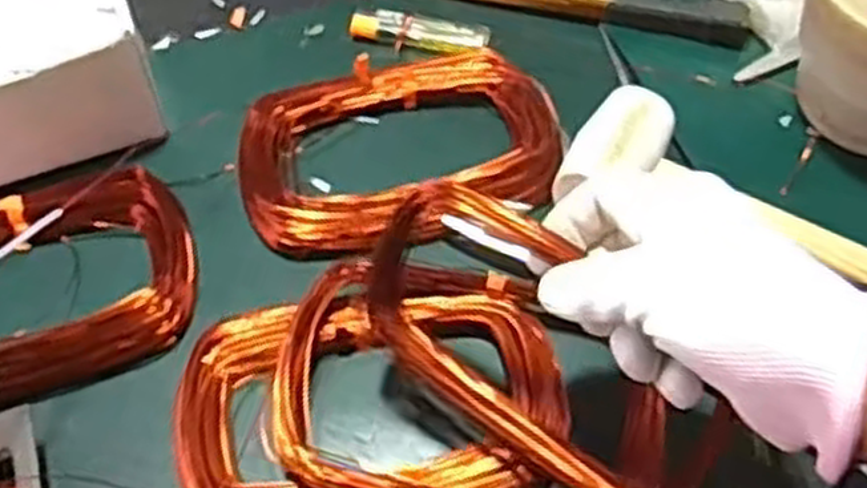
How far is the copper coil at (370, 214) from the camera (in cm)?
56.7
